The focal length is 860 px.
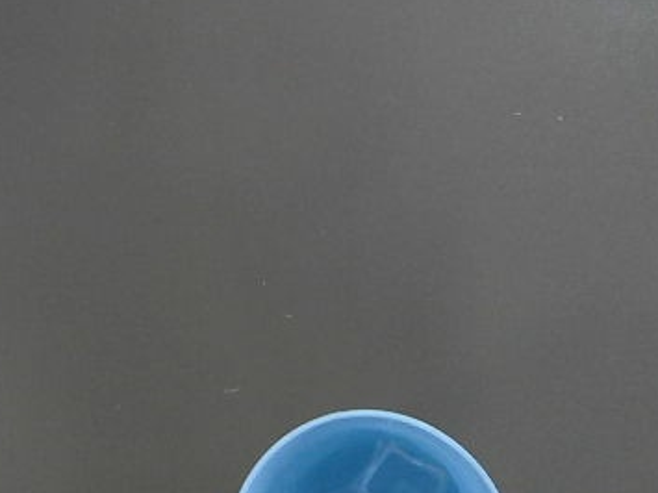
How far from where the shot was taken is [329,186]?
0.335 m

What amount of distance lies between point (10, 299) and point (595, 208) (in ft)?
0.751

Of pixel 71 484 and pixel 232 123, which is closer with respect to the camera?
pixel 71 484

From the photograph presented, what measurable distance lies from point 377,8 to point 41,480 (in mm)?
226

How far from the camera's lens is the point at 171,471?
316mm

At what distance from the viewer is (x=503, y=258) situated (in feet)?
1.063

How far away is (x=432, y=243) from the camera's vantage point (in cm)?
32.7

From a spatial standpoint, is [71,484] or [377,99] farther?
[377,99]

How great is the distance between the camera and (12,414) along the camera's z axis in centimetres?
32.5

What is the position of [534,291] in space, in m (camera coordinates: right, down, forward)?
(0.076, 0.017, 0.320)

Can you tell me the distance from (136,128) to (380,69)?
0.334ft

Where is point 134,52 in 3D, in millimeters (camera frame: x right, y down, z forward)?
(-81, -81, 353)

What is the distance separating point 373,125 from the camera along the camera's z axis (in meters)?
0.339

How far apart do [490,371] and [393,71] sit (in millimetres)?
123

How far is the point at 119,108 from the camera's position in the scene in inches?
13.70

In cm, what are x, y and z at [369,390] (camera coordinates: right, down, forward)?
(1.5, 5.3, 31.7)

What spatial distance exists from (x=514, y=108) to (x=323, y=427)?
0.162 metres

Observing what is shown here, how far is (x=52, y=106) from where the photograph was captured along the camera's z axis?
0.350 metres

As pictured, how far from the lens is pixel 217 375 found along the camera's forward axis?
32.3cm

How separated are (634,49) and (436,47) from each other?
0.250 ft

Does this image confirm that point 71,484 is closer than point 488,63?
Yes
